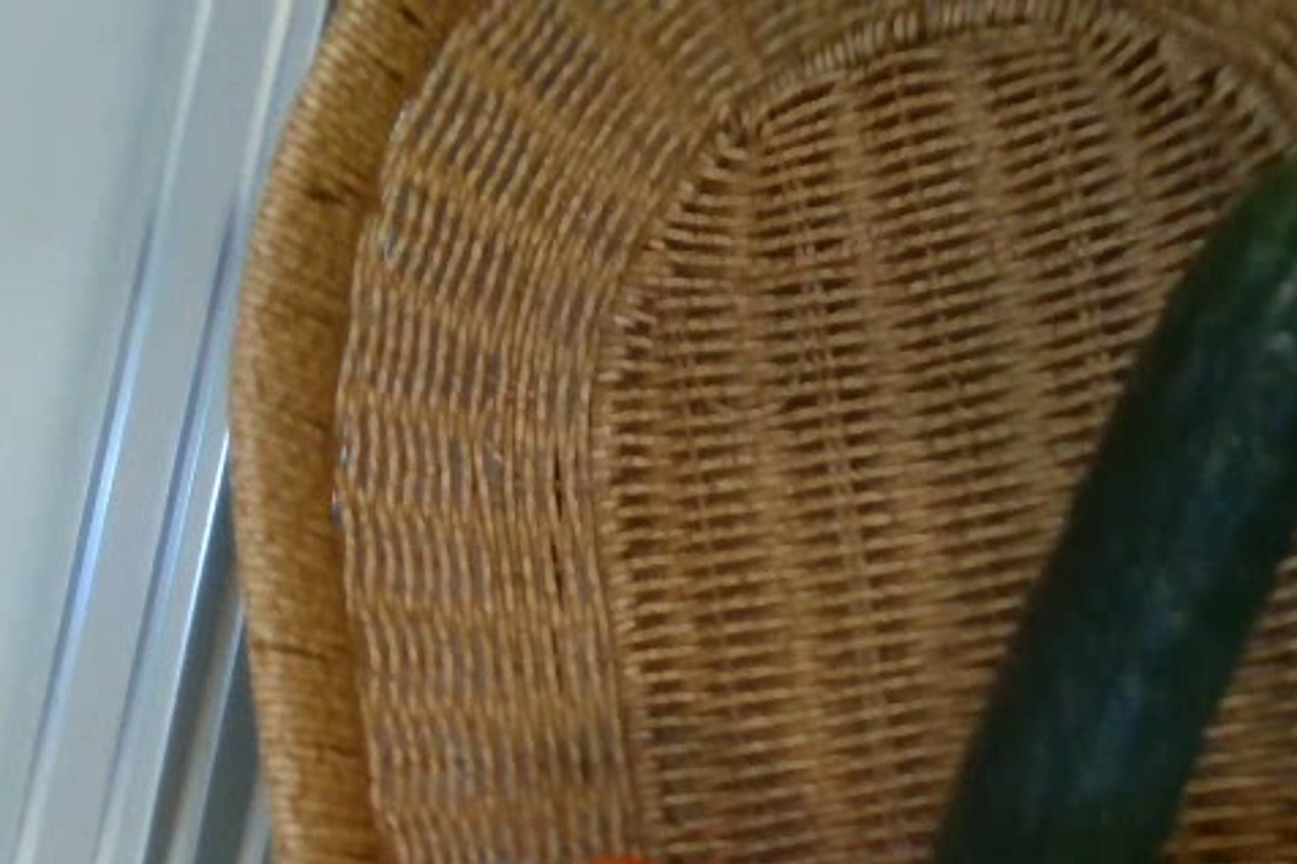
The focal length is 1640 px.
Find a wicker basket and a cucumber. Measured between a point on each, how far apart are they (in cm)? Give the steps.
Wicker basket: pixel (690, 339), depth ≈ 37.3 cm
Cucumber: pixel (1249, 380), depth ≈ 28.4 cm
Gap across the image ≈ 10.7 cm
Depth gap = 37.3 − 28.4 = 8.9 cm
Distance = √(gap across the image² + depth gap²) = √(10.7² + 8.9²) = 13.9 cm
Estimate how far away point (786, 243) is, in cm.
36.7
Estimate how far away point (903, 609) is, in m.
0.348
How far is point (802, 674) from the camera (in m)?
0.356
